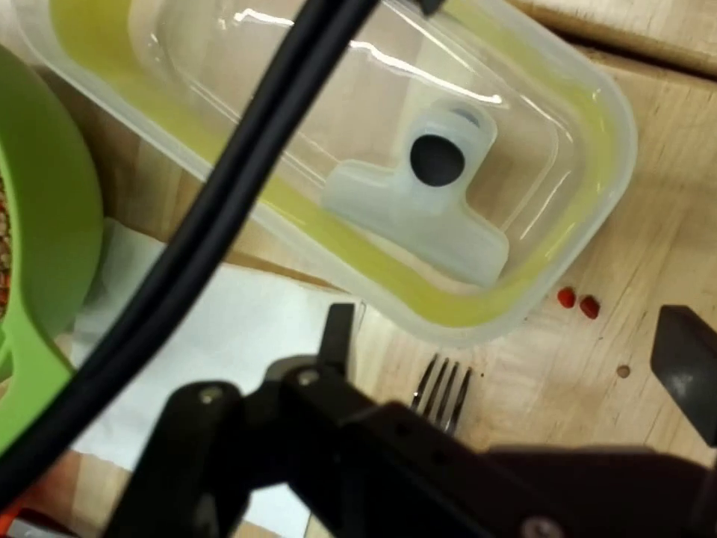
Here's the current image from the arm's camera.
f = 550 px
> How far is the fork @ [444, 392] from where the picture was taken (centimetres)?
approx. 27.3 cm
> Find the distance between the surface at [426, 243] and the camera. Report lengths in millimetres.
approx. 256 mm
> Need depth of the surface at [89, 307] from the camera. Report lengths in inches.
approx. 12.9 in
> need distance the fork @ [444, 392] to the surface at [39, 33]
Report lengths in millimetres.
approx. 250 mm
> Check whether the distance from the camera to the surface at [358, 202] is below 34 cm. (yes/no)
yes
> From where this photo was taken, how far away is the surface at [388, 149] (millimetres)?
approx. 264 mm
